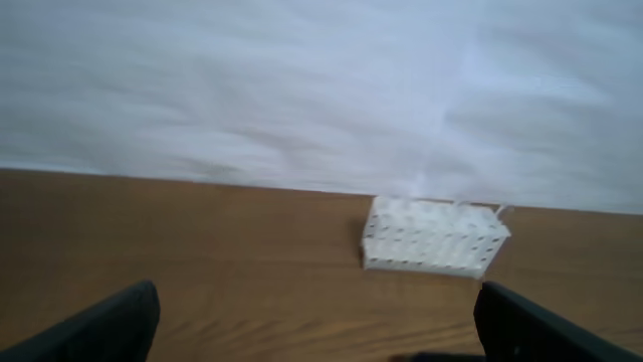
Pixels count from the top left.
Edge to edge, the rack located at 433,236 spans 10 cm.
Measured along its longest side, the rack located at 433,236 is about 19 cm.
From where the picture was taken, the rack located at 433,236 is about 43 cm away.
